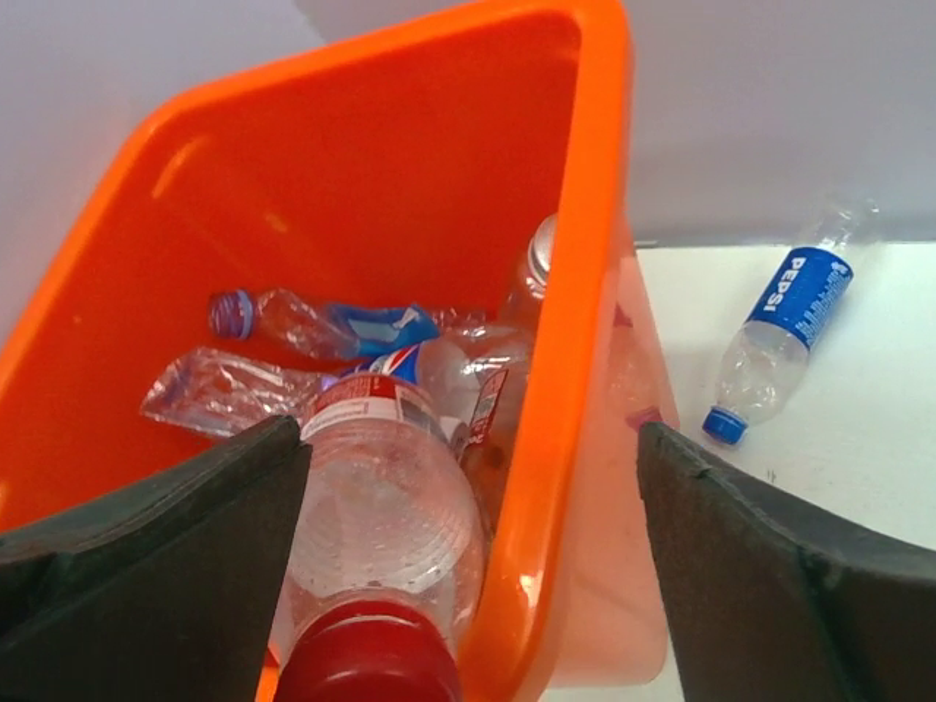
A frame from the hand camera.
teleop check: sideways distance from claw to the red cap in millimetres?
left 13 mm

tcp to the bottle seen at column 783, row 328 along the approach axis, how far
(in millimetres)
~255 mm

left or right of the gripper, the orange bin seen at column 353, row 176?
left

From the tips of the fingers, how far forward along the approach axis is the orange bin in millimetres?
~245 mm

State whether the bottle seen at column 783, row 328 appears left or right of the gripper.
right

